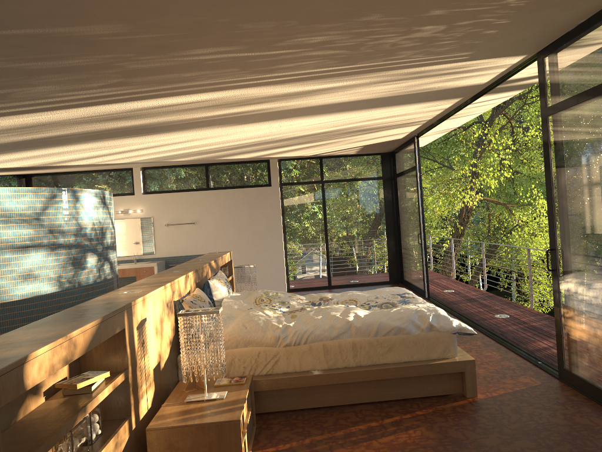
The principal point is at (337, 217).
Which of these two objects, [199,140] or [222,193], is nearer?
[199,140]

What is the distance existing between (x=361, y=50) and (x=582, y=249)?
6.59 ft

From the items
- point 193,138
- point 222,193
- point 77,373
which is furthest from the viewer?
point 222,193

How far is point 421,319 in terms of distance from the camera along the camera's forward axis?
384cm

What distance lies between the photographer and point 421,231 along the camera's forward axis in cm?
796

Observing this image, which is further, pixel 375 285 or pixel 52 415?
pixel 375 285

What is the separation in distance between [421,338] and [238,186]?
647 cm

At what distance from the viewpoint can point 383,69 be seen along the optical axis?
336 centimetres

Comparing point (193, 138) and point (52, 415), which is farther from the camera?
point (193, 138)

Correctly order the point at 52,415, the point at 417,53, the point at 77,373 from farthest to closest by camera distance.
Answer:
the point at 417,53 > the point at 77,373 > the point at 52,415

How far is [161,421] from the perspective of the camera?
2.73 meters

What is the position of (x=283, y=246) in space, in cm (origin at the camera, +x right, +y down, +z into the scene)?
(-100, 53, 957)

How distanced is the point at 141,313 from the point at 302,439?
124cm

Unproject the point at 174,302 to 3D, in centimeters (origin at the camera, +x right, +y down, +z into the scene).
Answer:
(-116, 60, 372)

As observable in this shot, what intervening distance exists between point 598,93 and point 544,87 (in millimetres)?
698

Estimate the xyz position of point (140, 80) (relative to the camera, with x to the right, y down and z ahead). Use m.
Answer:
(-0.94, -0.66, 2.49)

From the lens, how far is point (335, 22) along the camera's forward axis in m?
2.30

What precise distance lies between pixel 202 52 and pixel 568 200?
2.66 meters

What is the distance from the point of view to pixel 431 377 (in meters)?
3.76

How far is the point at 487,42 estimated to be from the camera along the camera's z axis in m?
3.26

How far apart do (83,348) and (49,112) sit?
127 centimetres

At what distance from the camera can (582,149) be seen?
342cm

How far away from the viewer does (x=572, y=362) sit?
3733 mm
